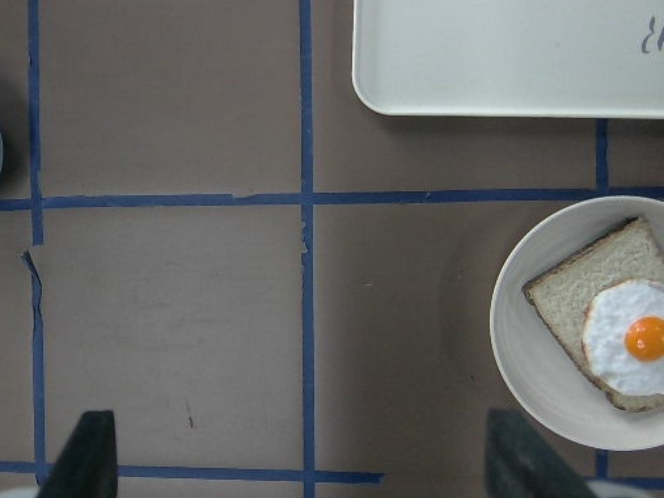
Q1. am i left of the plate at <542, 379>
Yes or no?
A1. Yes.

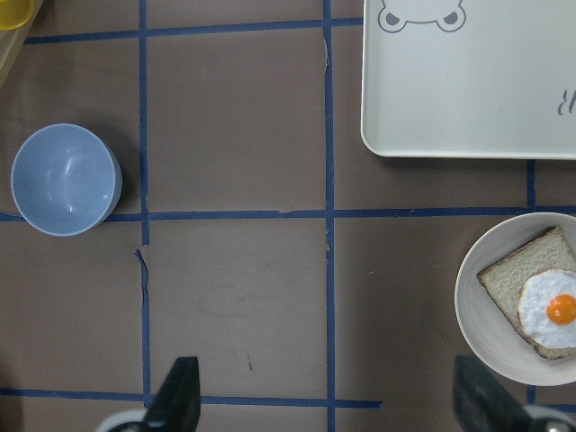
Q2. am i left of the bread at <549, 251>
Yes or no?
A2. Yes.

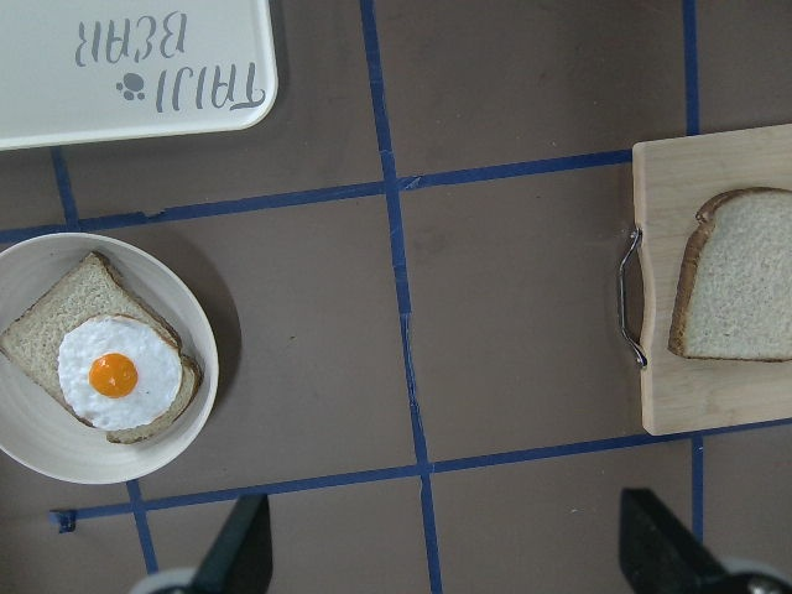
Q3. am i left of the bread at <733, 308>
Yes or no?
A3. Yes.

